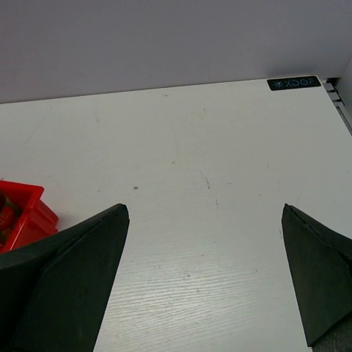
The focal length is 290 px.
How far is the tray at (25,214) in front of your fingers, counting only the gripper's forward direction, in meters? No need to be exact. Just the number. 0.10
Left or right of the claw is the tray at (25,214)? left
